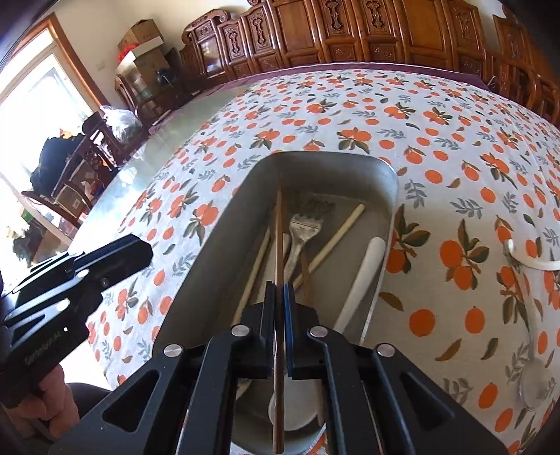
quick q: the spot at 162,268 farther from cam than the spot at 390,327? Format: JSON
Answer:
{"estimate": true}
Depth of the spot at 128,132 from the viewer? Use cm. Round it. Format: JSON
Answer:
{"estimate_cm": 126}
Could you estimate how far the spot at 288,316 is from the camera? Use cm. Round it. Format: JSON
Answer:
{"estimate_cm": 9}
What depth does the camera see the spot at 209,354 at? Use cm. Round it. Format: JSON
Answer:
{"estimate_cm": 6}
